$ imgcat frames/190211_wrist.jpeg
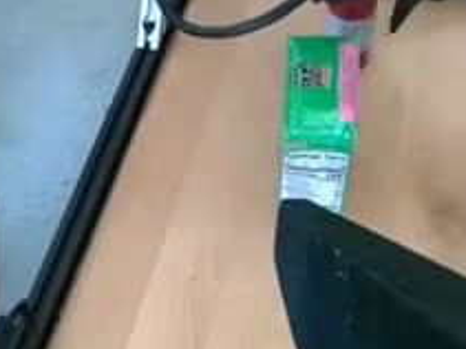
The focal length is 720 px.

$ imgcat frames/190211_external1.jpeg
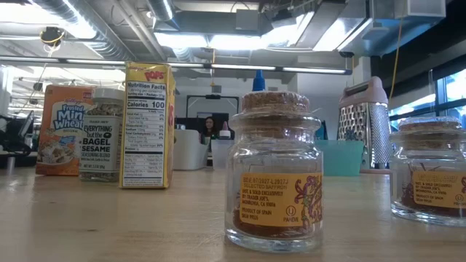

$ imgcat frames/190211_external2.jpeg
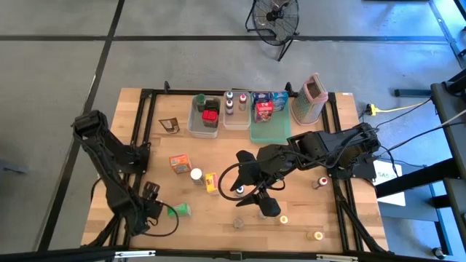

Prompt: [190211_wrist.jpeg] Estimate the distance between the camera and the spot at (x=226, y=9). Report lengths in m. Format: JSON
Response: {"estimate_m": 0.61}

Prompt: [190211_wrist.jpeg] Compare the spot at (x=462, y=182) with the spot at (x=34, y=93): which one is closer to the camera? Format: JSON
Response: {"estimate": "spot at (x=462, y=182)"}

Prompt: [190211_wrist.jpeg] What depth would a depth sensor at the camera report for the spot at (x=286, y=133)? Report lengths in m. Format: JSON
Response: {"estimate_m": 0.41}

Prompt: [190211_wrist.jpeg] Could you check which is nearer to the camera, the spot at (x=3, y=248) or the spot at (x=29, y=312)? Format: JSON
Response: {"estimate": "spot at (x=29, y=312)"}

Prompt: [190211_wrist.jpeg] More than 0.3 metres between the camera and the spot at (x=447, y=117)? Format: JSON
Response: {"estimate": true}

